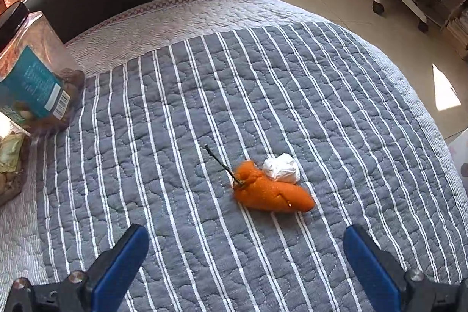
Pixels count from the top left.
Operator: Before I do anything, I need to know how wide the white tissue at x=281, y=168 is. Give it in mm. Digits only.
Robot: 31
